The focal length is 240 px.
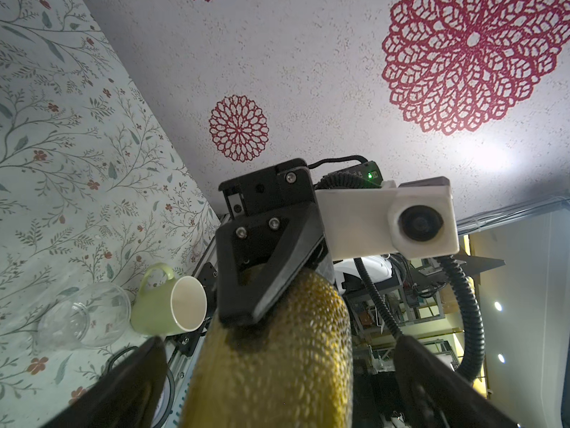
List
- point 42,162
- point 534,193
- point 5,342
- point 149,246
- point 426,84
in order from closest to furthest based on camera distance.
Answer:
1. point 5,342
2. point 42,162
3. point 149,246
4. point 426,84
5. point 534,193

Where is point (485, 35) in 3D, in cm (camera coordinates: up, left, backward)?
(35.6, -42.8, -50.4)

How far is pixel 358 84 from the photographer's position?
574 mm

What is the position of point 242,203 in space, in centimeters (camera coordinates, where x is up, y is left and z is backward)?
(0.7, 3.1, -17.4)

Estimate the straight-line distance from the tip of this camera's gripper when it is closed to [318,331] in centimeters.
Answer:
1.6

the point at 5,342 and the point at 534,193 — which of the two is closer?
the point at 5,342

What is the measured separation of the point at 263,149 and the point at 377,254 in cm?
57.4

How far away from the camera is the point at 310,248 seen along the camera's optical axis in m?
0.139

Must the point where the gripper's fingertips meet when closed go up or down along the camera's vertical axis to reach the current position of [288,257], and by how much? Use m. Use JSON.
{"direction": "up", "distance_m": 0.029}

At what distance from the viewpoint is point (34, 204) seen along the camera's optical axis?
32.3 centimetres

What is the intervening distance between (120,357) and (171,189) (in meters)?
0.329

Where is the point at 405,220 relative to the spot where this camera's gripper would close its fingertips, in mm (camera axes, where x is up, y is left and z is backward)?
(46, -73, -51)

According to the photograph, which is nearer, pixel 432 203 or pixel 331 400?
pixel 331 400

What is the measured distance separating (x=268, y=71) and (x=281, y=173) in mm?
520

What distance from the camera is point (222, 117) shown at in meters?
0.651

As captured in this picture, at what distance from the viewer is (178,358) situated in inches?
17.84

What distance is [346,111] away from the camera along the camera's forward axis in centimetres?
60.6

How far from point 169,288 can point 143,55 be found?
0.556 m

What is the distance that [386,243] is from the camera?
15.3cm

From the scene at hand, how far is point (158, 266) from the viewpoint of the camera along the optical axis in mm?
390

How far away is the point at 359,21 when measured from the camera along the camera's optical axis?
0.515 m

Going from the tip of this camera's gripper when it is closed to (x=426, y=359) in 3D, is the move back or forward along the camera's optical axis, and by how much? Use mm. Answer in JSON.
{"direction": "back", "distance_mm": 20}

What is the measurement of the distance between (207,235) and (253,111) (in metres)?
0.331

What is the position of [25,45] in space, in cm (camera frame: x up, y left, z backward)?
(24.6, 40.1, -37.1)

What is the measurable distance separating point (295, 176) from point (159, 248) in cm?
42.5

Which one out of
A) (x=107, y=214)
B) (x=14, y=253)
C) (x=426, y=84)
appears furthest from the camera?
(x=426, y=84)

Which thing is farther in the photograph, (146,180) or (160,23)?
(160,23)
